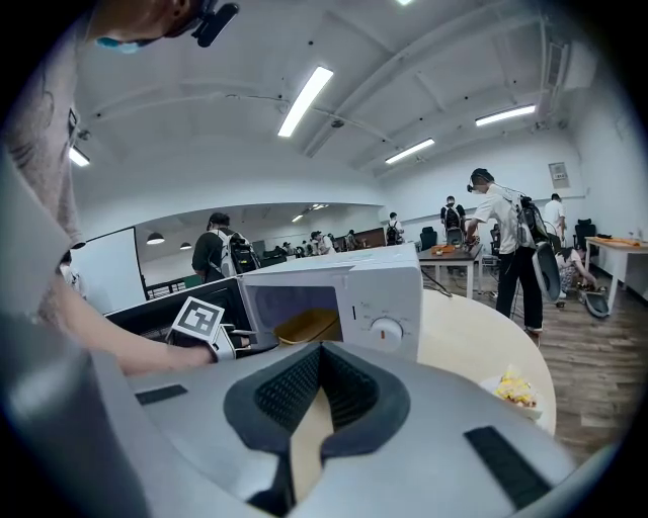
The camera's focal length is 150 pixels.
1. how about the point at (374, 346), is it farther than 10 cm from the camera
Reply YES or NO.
YES
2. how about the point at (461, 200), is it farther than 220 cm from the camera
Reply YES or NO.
YES
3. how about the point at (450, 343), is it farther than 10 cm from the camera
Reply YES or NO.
YES
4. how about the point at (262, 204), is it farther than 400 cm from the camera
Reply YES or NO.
NO
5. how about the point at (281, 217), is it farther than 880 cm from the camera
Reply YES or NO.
NO
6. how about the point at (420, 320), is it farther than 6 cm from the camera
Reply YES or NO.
YES
